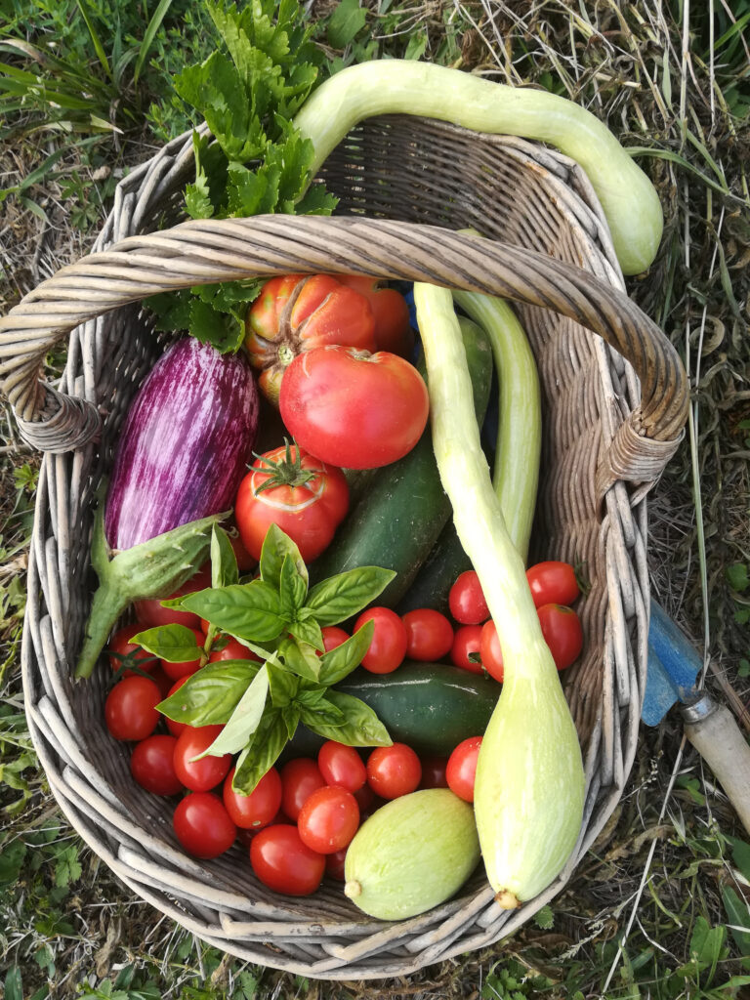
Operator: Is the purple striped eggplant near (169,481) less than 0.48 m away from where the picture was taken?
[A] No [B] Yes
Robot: A
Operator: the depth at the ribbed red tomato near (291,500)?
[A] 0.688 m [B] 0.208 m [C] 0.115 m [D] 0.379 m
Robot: A
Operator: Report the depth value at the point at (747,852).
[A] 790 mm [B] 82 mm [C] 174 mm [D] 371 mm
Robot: A
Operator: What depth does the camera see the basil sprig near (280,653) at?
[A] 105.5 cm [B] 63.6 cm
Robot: B
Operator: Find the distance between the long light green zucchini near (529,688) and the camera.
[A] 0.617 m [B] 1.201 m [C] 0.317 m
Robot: A
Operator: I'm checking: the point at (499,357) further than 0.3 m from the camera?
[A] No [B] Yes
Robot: B
